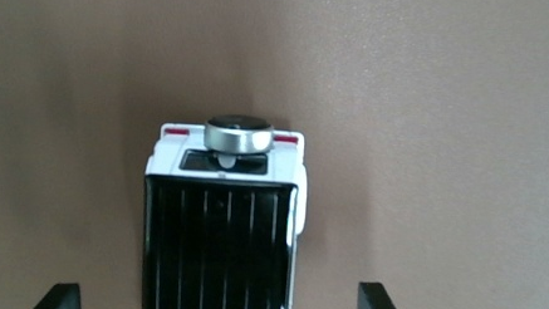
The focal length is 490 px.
tool tip to the little silver knob at pixel 239,135, distance please
Reply in plain English.
Answer:
The gap between the jaw tips and the little silver knob at pixel 239,135 is about 60 mm.
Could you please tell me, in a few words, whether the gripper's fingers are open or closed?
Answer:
Open, spread apart
Should the arm shift up or down, in the image from its camera, to be aimed at the jeep at pixel 221,274? Reply in plain English.
Answer:
To aim directly at the jeep at pixel 221,274, the end effector must shift, in its own camera frame, up.
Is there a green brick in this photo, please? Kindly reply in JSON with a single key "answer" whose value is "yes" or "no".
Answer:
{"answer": "no"}
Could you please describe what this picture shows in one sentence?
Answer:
A small silver knob-like object with a dark top rests on a white and black toy vehicle on a plain brownish surface, with the tips of a gripper visible at the bottom edge.
How big is the sideways gap from the hand to the jeep at pixel 221,274, and which way? Reply in plain English.
Answer:
The sideways correction needed to align the end effector with the jeep at pixel 221,274 is 3 mm to the right.
